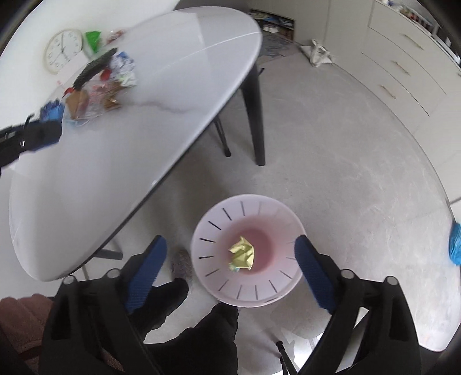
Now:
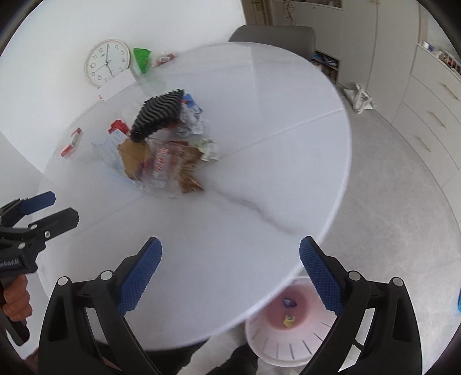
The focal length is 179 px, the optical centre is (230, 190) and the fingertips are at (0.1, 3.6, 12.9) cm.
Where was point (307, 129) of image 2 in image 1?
[217, 47]
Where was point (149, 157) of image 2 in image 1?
[85, 98]
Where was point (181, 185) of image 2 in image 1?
[104, 107]
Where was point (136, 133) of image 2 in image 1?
[77, 84]
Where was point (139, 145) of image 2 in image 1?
[77, 92]
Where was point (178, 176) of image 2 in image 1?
[102, 101]
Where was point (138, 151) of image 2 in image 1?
[77, 96]
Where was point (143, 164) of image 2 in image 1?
[82, 105]
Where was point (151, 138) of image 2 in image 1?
[88, 86]
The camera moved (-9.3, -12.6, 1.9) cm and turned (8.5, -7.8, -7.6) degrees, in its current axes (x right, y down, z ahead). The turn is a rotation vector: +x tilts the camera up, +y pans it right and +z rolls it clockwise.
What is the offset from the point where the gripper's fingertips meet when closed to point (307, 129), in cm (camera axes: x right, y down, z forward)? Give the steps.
Same point in image 1: (217, 47)
Lens distortion: too large to triangulate
Depth ≈ 28.6 cm
Right of the camera ≈ 14.0 cm
Down from the camera ≈ -11.0 cm
From the fingertips = (right, down, depth) - fingertips = (14.0, -11.0, 28.6) - (0.1, 3.6, 12.9) = (13.9, -14.6, 15.7) cm
Between the fingers? no
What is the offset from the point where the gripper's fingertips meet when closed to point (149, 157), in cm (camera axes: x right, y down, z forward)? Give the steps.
Same point in image 1: (85, 98)
Lens distortion: too large to triangulate
Depth ≈ 26.9 cm
Right of the camera ≈ -13.2 cm
Down from the camera ≈ -5.5 cm
From the fingertips = (right, down, depth) - fingertips = (-13.2, -5.5, 26.9) - (0.1, 3.6, 12.9) = (-13.3, -9.1, 14.0) cm
Between the fingers? no
